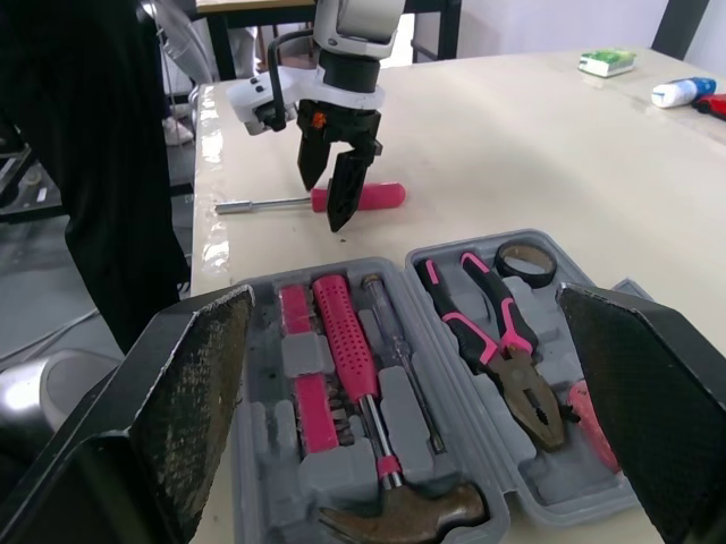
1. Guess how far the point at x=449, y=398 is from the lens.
around 24.2 centimetres
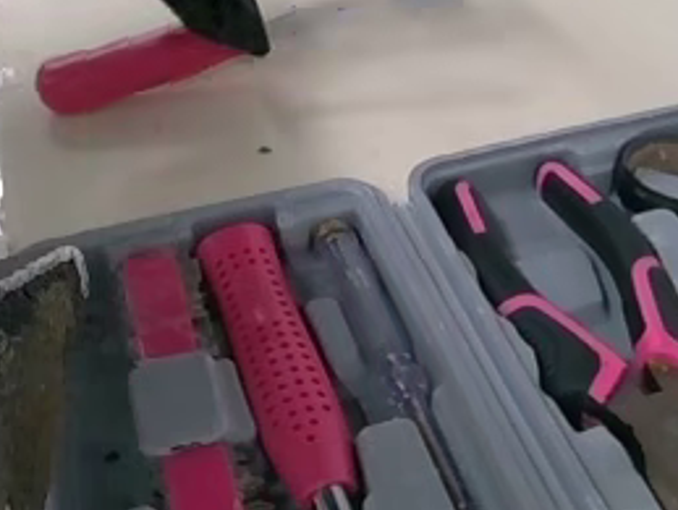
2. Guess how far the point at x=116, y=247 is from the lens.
around 32.1 centimetres
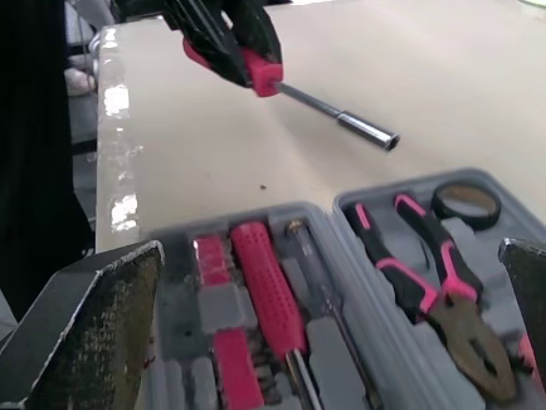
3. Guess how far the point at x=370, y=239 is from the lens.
around 30.4 centimetres
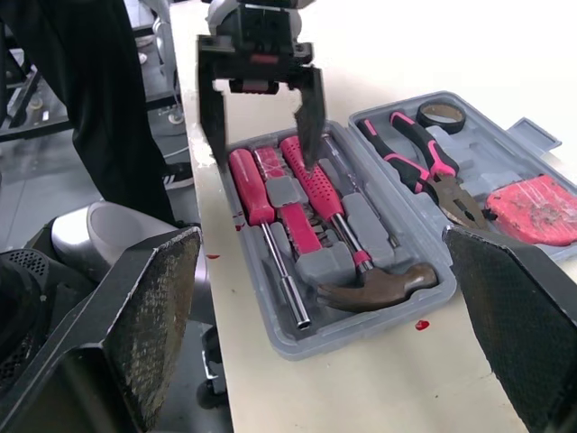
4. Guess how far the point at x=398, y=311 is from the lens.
around 21.2 centimetres
